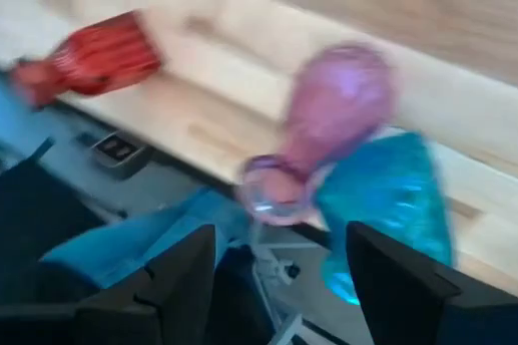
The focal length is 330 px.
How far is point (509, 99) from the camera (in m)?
0.203
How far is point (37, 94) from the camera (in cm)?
23.5
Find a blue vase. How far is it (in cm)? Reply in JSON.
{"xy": [379, 191], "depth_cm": 17.9}
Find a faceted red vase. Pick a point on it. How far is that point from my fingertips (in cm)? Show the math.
Where the fingertips would meet: pixel (281, 236), depth ≈ 10.9 cm
Faceted red vase: pixel (105, 58), depth ≈ 26.5 cm
Ahead = object depth − fingertip depth = 26.5 − 10.9 = 15.6 cm
Right of the fingertips ≈ -12.9 cm
Down from the fingertips ≈ -11.9 cm
Total distance = √(ahead² + right² + down²) = √(15.6² + (-12.9)² + (-11.9)²) = 23.5 cm
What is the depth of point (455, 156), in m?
0.236
